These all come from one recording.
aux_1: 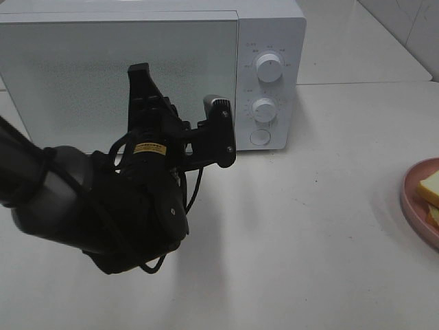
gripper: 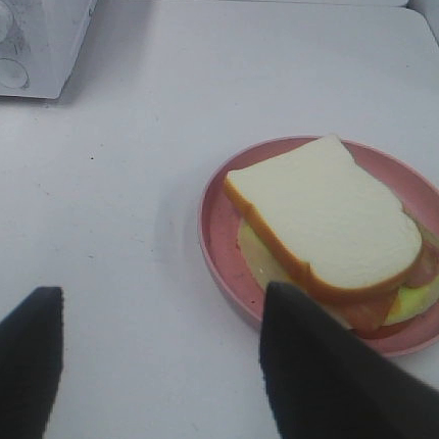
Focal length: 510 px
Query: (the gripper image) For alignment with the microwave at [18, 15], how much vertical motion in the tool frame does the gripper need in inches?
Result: up: 2.1
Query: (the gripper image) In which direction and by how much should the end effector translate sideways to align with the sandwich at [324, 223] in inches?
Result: right: 4.7
